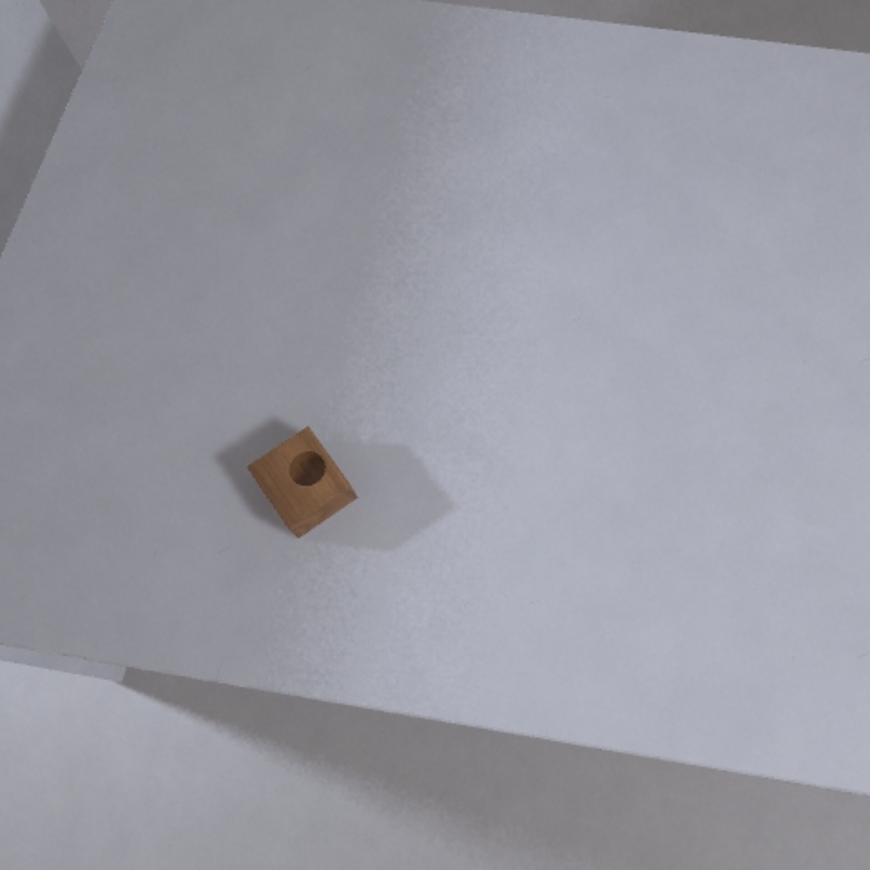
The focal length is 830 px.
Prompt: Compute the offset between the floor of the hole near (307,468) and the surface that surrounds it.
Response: 2 cm

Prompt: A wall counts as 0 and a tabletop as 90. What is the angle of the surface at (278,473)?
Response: 90 deg

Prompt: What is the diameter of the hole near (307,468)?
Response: 3 cm

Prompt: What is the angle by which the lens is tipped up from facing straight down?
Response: 21 deg

